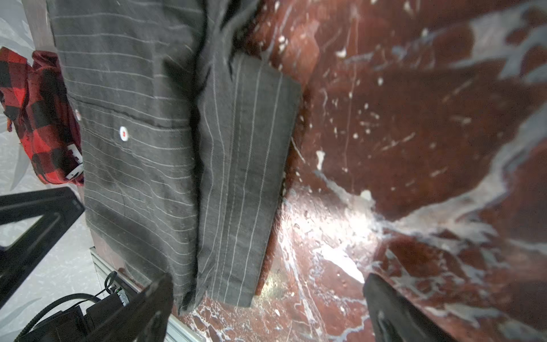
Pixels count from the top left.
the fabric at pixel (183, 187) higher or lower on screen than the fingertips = higher
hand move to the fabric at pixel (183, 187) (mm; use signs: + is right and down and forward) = -60, -14, 63
